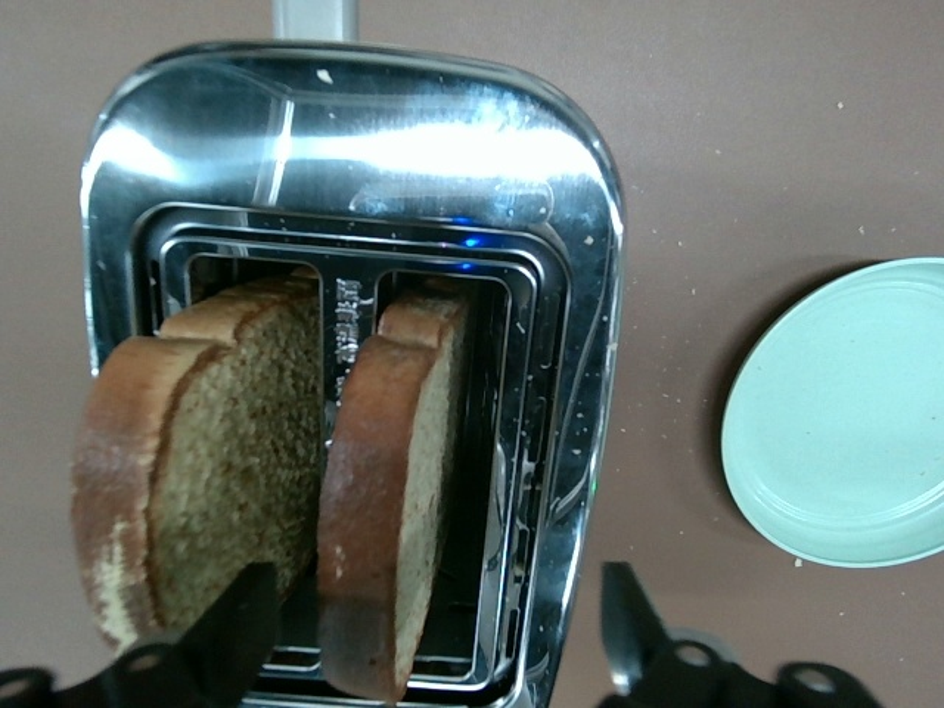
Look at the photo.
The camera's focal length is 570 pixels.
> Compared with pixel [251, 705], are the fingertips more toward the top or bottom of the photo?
top
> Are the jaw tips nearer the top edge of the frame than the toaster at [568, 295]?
no
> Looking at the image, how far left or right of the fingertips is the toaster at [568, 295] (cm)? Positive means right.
3.5
